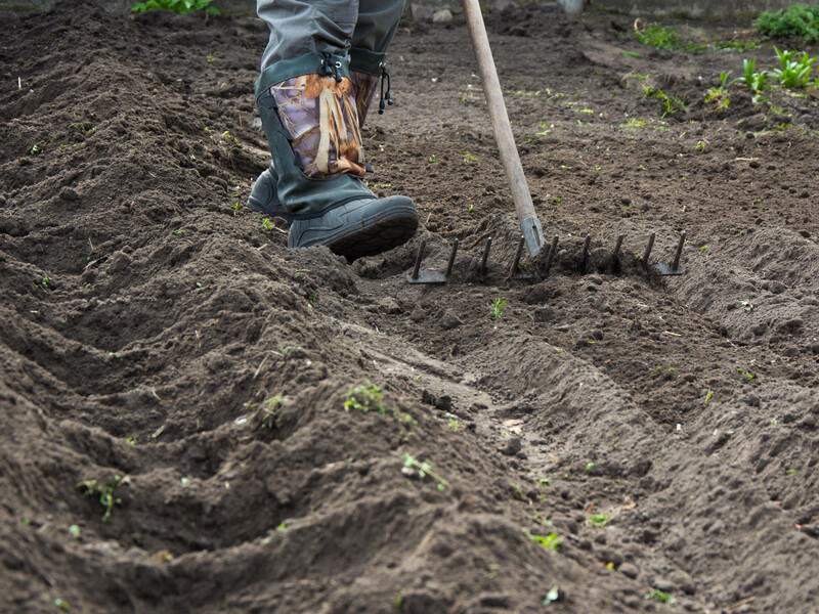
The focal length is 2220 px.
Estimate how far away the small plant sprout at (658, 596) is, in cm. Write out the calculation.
Edges: (646, 593), (676, 601)
Physical size ≈ 4.0 cm
Apparent size = √((676 − 646)² + (601 − 593)²) = 31 px
Depth = focal length × physical size ÷ apparent size = 2220 × 4.0 ÷ 31 = 286.5 cm
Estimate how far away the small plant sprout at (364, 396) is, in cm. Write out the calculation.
Edges: (343, 403), (383, 403)
Physical size ≈ 5.2 cm
Apparent size = 383 − 343 = 40 px
Depth = focal length × physical size ÷ apparent size = 2220 × 5.2 ÷ 40 = 288.6 cm
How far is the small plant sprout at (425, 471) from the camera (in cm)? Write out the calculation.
Edges: (403, 462), (448, 484)
Physical size ≈ 6.5 cm
Apparent size = √((448 − 403)² + (484 − 462)²) = 50 px
Depth = focal length × physical size ÷ apparent size = 2220 × 6.5 ÷ 50 = 288.6 cm
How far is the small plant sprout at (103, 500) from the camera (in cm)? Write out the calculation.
Edges: (119, 475), (103, 521)
Physical size ≈ 6.2 cm
Apparent size = √((119 − 103)² + (521 − 475)²) = 49 px
Depth = focal length × physical size ÷ apparent size = 2220 × 6.2 ÷ 49 = 280.9 cm
